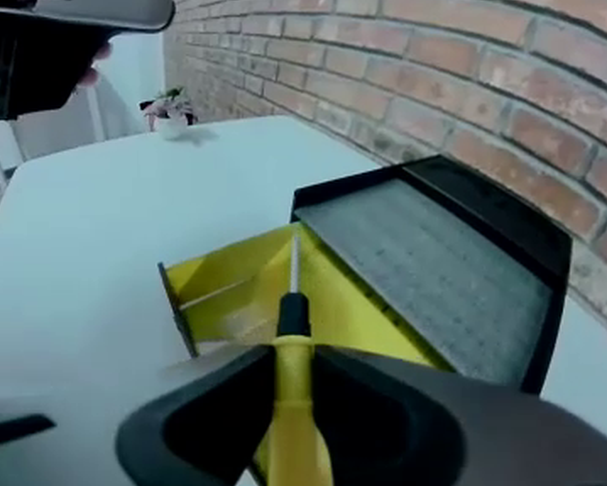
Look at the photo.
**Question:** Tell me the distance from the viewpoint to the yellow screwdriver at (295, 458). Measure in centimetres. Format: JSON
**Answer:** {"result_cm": 9.4}

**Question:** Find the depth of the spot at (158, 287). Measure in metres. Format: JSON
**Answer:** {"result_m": 0.199}

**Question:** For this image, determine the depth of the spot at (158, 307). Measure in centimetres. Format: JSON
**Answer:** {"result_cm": 18.6}

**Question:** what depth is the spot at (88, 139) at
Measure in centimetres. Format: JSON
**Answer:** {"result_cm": 126.0}

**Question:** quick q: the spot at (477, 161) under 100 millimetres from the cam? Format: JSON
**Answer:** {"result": false}

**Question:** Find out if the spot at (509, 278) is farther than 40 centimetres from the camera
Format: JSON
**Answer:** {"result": false}

